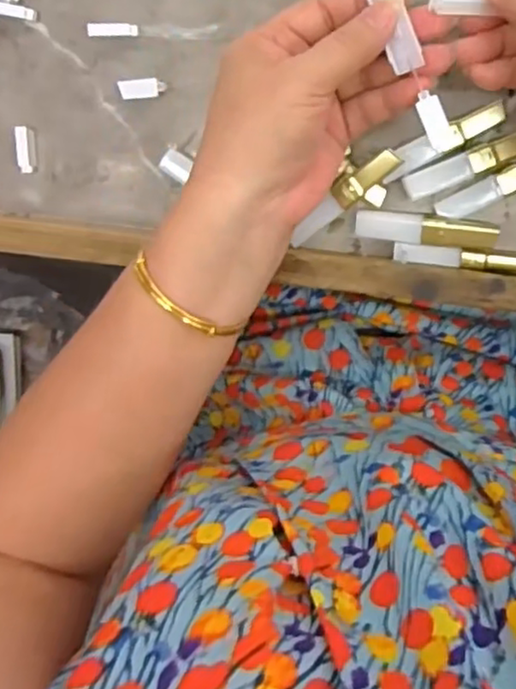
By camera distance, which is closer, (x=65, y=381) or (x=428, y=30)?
(x=428, y=30)

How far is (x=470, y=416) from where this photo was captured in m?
0.392

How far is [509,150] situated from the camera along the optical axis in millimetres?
334

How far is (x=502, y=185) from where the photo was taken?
338 mm

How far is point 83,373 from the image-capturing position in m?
0.308

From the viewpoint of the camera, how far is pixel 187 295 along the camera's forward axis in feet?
0.955

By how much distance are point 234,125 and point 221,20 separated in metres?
0.127

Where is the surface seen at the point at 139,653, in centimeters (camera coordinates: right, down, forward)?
(-3.5, 9.3, 23.3)

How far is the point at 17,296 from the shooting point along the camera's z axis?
62.5 centimetres

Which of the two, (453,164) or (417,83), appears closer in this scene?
(417,83)

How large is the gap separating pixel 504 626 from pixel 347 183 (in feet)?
0.691

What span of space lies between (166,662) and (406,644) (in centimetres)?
7.5

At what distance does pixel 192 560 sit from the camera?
259 mm

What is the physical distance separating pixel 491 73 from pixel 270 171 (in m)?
0.111

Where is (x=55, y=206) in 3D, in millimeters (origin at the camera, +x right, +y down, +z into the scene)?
(-115, -82, 396)

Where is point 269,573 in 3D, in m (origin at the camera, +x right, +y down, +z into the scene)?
(0.005, 0.076, 0.248)

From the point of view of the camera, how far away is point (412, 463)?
0.947 ft

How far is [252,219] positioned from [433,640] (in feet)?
0.546

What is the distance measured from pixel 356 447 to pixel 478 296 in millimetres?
106

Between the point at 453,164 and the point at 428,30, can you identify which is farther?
the point at 453,164

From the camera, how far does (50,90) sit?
1.230 ft
